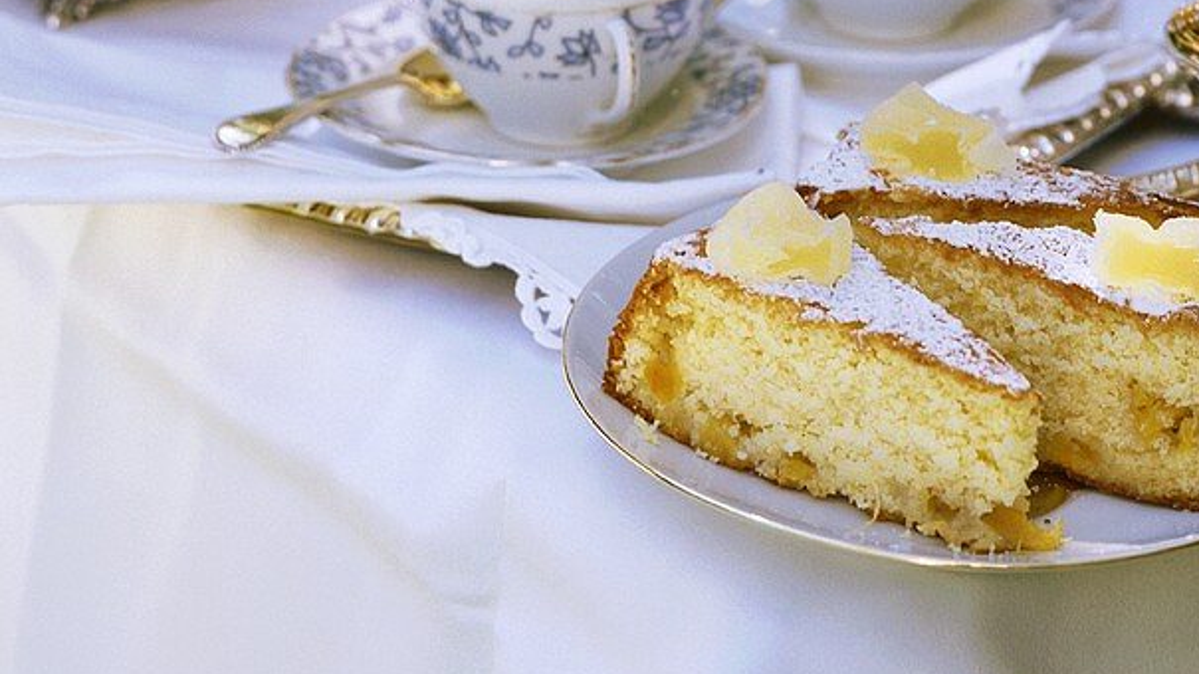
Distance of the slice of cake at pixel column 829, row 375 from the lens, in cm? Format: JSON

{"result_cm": 104.9}

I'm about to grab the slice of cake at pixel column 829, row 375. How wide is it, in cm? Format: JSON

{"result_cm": 6.1}

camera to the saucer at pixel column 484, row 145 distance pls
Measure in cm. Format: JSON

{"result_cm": 121.5}

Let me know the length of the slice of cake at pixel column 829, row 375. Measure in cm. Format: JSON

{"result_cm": 12.6}

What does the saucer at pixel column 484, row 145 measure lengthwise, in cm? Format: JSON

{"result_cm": 14.1}

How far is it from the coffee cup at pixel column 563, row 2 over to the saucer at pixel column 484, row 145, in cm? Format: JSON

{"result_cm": 5.8}

